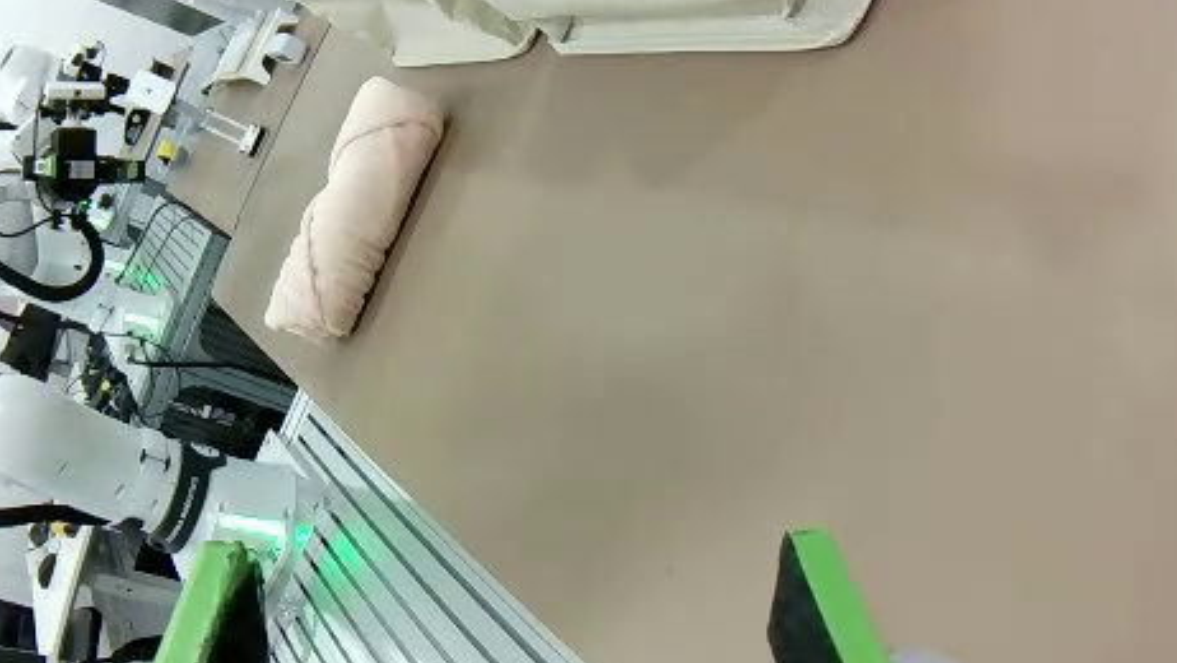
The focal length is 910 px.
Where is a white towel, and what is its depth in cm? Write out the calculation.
Location: (388, 136)
Edge pixels: (299, 335), (409, 93)
Span in the image = √((409 − 299)² + (335 − 93)²) = 266 px
True span ≈ 20.9 cm
Distance from the camera = focal length × true span / span in the image = 910 × 20.9 / 266 = 71.5 cm
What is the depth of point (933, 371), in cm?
31.7
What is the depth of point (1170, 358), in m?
0.242
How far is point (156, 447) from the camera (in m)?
0.981
